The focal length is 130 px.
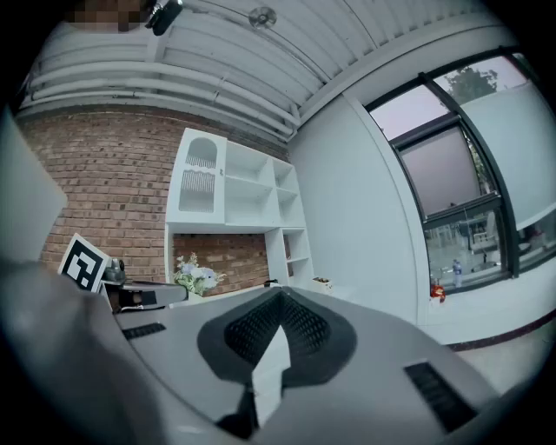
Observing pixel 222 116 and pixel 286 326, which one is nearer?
pixel 286 326

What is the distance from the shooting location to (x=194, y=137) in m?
0.666

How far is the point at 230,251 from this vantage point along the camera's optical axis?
0.973 meters

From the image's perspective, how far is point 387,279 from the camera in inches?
31.80

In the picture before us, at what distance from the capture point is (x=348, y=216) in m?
1.105

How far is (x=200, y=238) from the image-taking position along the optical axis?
0.856 m

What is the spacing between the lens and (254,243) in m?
1.124

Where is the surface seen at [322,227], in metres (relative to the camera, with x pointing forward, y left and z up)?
(1.309, -0.441, -0.055)

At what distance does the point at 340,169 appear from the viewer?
1.180 metres

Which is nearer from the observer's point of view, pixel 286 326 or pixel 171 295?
pixel 286 326

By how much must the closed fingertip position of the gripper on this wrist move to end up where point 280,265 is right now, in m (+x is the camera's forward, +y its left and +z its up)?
(0.828, -0.010, -0.267)

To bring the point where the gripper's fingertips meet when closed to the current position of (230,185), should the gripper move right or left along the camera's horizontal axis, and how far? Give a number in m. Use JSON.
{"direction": "left", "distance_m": 0.345}

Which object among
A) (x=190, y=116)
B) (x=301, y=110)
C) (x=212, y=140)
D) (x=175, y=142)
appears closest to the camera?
(x=212, y=140)

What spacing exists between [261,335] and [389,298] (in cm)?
123.0

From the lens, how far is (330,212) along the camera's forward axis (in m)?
1.252

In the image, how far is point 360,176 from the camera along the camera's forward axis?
102.8 cm

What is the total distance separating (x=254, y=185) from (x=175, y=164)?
530mm

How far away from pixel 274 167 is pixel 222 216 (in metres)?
0.777

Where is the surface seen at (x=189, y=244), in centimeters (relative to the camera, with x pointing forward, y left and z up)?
(80.1, 62.5, -15.8)

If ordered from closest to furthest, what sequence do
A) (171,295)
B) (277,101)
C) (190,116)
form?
(171,295), (190,116), (277,101)

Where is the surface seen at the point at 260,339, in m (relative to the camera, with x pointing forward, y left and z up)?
(0.073, 0.014, -0.083)

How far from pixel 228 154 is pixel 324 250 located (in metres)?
1.250

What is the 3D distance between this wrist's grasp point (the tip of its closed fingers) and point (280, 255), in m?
0.855

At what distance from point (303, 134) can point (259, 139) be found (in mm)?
609

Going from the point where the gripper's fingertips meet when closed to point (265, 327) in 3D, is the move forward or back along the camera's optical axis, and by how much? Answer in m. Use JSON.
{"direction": "back", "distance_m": 0.026}

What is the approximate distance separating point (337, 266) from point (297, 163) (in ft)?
4.365

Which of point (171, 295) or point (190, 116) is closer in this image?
point (171, 295)
